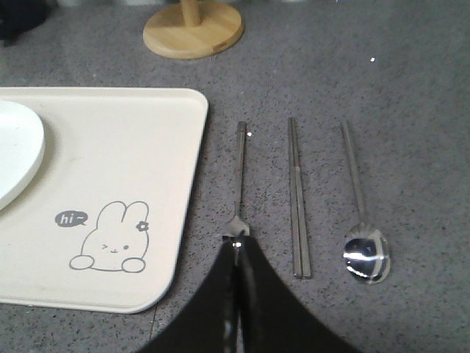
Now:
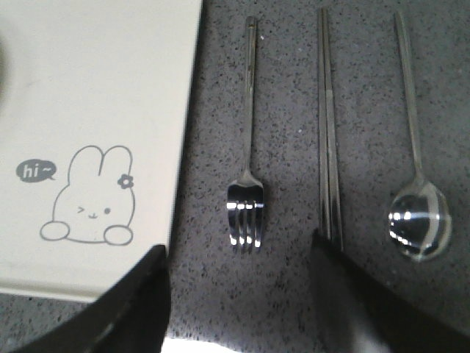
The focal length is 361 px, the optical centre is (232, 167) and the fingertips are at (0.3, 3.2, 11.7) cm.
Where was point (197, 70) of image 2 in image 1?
[202, 153]
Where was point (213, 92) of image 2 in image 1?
[213, 167]
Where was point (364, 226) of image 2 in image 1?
[326, 258]
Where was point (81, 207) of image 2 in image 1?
[105, 245]
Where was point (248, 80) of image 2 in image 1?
[239, 160]
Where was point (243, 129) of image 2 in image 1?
[235, 191]
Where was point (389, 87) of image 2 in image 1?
[340, 167]
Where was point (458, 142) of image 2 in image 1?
[392, 202]
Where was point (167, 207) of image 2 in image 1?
[174, 244]
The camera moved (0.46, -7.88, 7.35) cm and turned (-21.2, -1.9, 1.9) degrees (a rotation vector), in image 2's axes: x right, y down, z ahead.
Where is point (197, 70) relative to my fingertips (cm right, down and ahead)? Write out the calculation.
Same point in image 1: (202, 153)
Lens distortion: small
Without the rotation = (202, 153) rotated by (21.2, 1.9, -1.9) degrees = (209, 12)
Disparity in y = 12 - 70 = -58 px
Pixels from centre = 12 - 167 = -155 px
Depth = (focal length * move down - pixels from centre * move ahead) / disparity = (361 * (-7.88) - (-155) * 7.35) / (-58) = (-2844.68 - (-1139.25)) / (-58) = -1705.43 / (-58) = 29.4 cm
Right of the camera = (x - centre x) * depth / focal length = (197 - 232) * 29.4 / 361 = -2.9 cm
Down from the camera = (y - centre y) * depth / focal length = (70 - 167) * 29.4 / 361 = -7.9 cm
Offset = (right, down, depth) - fingertips = (-2.9, -7.9, 29.4) - (0.3, 3.2, 11.7) = (-3.2, -11.1, 17.7) cm
Would the fingertips close on that exact spot? no
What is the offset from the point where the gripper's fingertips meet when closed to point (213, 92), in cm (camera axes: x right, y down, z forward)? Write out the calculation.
Same point in image 1: (213, 167)
Lens distortion: small
Without the rotation = (213, 167) rotated by (21.2, 1.9, -1.9) degrees = (222, 28)
Disparity in y = 28 - 92 = -64 px
Pixels from centre = 28 - 167 = -139 px
Depth = (focal length * move down - pixels from centre * move ahead) / disparity = (361 * (-7.88) - (-139) * 7.35) / (-64) = (-2844.68 - (-1021.65)) / (-64) = -1823.03 / (-64) = 28.5 cm
Right of the camera = (x - centre x) * depth / focal length = (213 - 232) * 28.5 / 361 = -1.5 cm
Down from the camera = (y - centre y) * depth / focal length = (92 - 167) * 28.5 / 361 = -5.9 cm
Offset = (right, down, depth) - fingertips = (-1.5, -5.9, 28.5) - (0.3, 3.2, 11.7) = (-1.8, -9.1, 16.8) cm
Would the fingertips close on that exact spot? no
